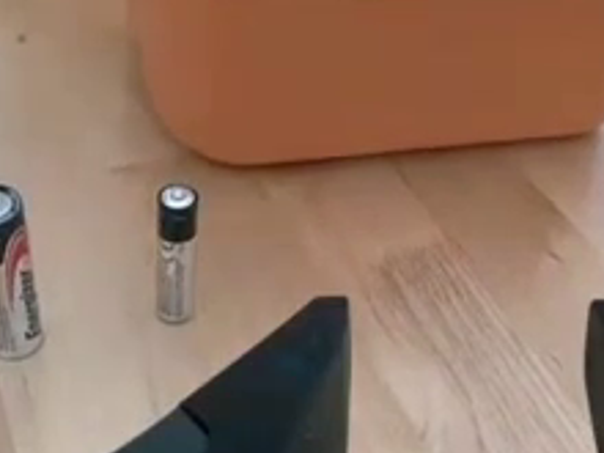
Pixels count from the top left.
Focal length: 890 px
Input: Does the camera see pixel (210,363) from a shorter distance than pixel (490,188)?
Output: yes
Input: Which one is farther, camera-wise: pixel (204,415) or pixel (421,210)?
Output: pixel (421,210)
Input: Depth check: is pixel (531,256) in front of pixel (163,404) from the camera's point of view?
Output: no
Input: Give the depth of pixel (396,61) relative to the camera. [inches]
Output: 10.8 inches
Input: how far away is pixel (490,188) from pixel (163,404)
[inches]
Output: 5.6 inches
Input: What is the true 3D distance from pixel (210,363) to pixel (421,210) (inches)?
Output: 3.7 inches
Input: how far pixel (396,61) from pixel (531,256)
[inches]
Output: 3.1 inches
